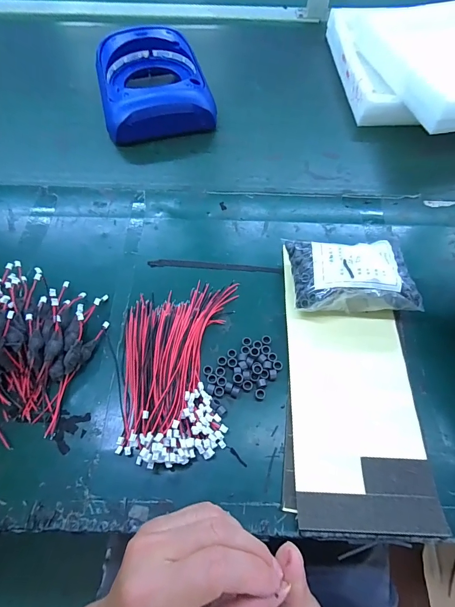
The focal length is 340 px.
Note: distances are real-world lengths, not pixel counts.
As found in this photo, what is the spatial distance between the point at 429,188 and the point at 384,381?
1.003 feet

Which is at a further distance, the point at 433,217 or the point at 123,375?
the point at 433,217

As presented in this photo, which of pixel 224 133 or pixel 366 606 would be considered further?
pixel 224 133

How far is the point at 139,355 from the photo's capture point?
0.356 metres

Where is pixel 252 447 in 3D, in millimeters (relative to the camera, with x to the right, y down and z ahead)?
(24, 135, 320)

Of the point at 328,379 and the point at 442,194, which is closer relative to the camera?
the point at 328,379

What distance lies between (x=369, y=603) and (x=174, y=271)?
41.4 centimetres

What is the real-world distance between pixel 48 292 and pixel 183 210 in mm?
199

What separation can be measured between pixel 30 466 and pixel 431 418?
37.8cm

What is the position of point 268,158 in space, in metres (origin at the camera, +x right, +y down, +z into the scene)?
(0.062, -0.220, 0.521)

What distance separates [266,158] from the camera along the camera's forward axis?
520mm

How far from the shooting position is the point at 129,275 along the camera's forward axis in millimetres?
409

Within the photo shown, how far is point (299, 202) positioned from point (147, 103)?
10.29 inches

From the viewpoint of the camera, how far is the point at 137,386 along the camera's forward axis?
1.105ft

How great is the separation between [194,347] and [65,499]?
0.174 m

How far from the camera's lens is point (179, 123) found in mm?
509

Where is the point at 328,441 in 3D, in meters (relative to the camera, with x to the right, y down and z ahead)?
(0.094, 0.129, 0.321)

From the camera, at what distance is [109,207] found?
46.0 cm

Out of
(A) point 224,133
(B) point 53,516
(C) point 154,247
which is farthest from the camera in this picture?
(A) point 224,133

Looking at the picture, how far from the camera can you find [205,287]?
40.2 centimetres

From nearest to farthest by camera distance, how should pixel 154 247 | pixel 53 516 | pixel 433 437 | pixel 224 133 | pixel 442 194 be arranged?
pixel 53 516
pixel 433 437
pixel 154 247
pixel 442 194
pixel 224 133

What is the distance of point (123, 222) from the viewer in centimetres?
44.9

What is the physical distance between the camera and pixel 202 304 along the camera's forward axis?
0.387 metres
